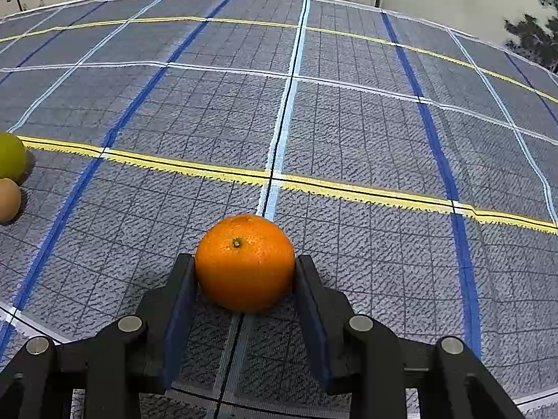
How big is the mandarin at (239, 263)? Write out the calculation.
True size: about 3.6 cm
Opposite edges: (194, 263), (294, 263)
Apparent size = 294 - 194 = 100 px
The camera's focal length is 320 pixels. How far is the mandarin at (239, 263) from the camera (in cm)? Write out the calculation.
Distance from the camera = focal length * true size / apparent size = 320 * 3.6 / 100 = 11.5 cm
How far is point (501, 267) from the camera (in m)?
0.12
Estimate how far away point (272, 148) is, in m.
0.18
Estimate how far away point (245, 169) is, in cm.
16.9
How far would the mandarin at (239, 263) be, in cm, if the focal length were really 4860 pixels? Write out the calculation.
Distance from the camera = focal length * true size / apparent size = 4860 * 3.6 / 100 = 175.0 cm
